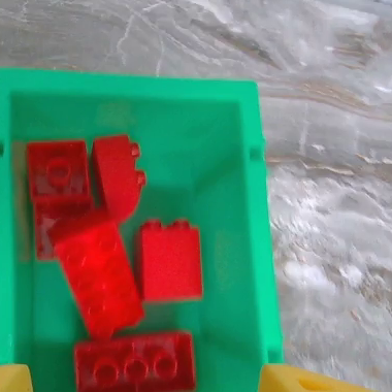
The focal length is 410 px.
Depth-wise, along the approach, the green bin located at (237,247) lies in front of the fingers by 4 in.
